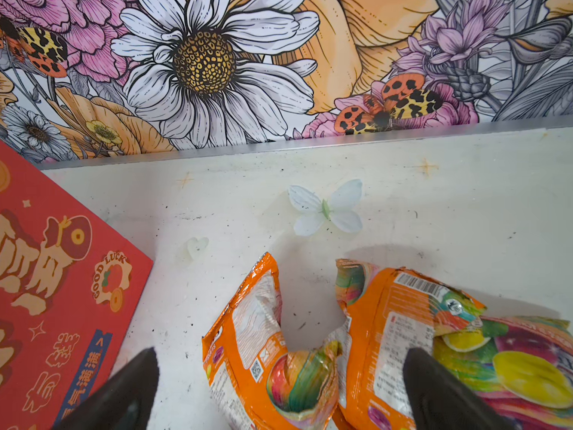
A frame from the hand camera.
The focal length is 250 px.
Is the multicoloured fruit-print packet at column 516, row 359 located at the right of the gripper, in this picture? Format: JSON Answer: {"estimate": true}
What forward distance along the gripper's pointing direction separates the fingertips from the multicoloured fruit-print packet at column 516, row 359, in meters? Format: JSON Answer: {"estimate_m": 0.056}
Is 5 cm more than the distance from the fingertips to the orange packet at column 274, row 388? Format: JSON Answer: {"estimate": false}
